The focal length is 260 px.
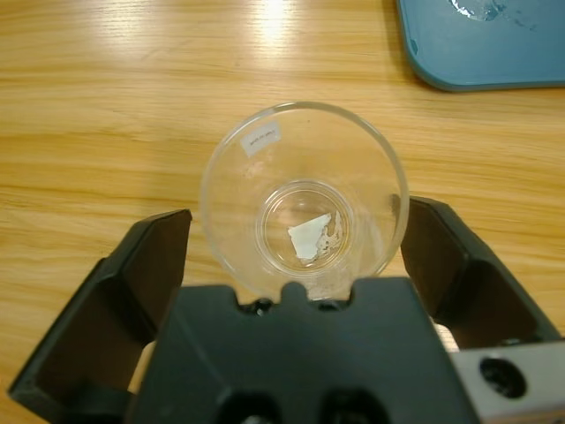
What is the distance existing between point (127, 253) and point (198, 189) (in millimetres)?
110

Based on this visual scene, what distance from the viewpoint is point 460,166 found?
0.558 feet

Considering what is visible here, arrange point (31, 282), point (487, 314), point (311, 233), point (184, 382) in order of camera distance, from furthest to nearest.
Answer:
point (31, 282) → point (311, 233) → point (487, 314) → point (184, 382)

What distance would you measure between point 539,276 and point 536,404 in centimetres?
16.1

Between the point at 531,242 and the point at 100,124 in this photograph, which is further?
the point at 100,124

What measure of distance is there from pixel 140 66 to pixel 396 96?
0.191 meters

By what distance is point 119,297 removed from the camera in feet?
0.242

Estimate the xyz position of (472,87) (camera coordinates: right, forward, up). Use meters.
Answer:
(0.120, 0.169, 0.093)

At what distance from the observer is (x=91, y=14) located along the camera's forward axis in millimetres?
211

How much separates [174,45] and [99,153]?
0.100 metres

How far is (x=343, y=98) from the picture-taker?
7.20 inches

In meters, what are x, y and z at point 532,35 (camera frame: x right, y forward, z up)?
(0.173, 0.176, 0.137)

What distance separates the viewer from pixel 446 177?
0.170 m

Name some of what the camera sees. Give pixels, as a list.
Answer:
- small clear glass (305, 200)

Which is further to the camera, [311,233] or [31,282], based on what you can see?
[31,282]

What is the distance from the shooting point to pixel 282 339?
0.048 m

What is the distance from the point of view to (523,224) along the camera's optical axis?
16.2 cm

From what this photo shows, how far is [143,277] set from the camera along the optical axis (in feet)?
0.266
